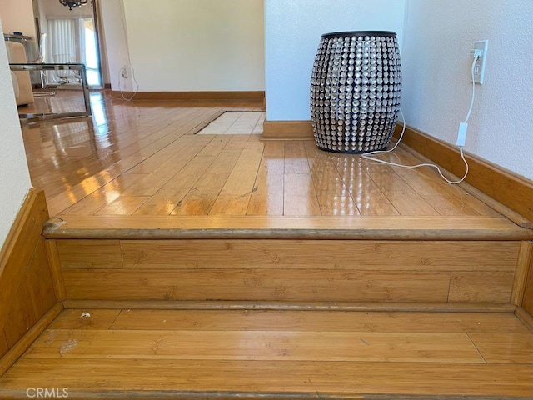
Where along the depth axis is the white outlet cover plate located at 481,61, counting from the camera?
4.9 feet.
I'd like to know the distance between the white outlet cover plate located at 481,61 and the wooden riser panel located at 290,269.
2.4 feet.
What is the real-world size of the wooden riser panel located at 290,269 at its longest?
3.2 feet.
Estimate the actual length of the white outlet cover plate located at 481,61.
0.4 feet.
